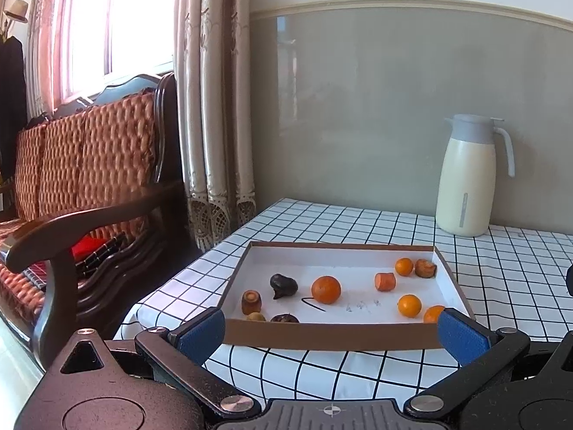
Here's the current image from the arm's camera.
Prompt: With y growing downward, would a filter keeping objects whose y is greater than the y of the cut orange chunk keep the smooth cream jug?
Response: No.

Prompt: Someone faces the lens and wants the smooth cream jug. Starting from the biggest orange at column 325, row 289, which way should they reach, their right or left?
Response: Left.

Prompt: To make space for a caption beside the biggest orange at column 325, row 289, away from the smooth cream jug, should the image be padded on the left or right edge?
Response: Left.

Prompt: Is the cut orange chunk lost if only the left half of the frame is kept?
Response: Yes.

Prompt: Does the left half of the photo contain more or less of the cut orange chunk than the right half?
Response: Less.

